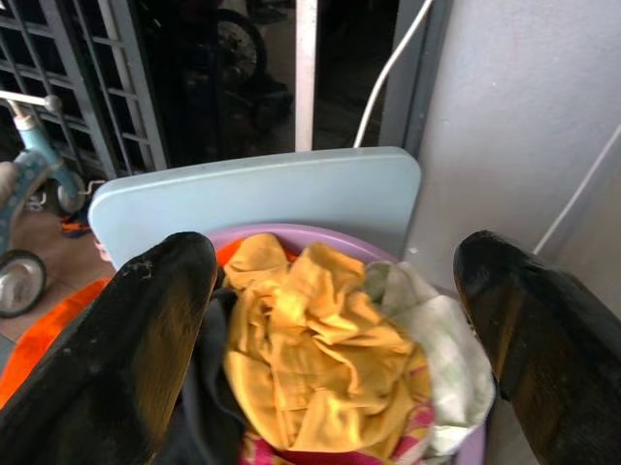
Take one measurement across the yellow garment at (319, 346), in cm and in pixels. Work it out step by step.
Actual span ≈ 13.6 cm
Edge pixels: (227, 346), (418, 346)
Span in the image = 418 - 227 = 191 px
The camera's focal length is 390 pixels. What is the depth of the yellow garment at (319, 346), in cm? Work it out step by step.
Depth = focal length * actual span / span in the image = 390 * 13.6 / 191 = 27.8 cm
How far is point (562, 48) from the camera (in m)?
0.631
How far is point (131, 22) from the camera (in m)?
0.903
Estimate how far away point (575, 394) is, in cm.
6.2
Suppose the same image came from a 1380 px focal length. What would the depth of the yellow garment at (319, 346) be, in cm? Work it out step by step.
Depth = focal length * actual span / span in the image = 1380 * 13.6 / 191 = 98.3 cm
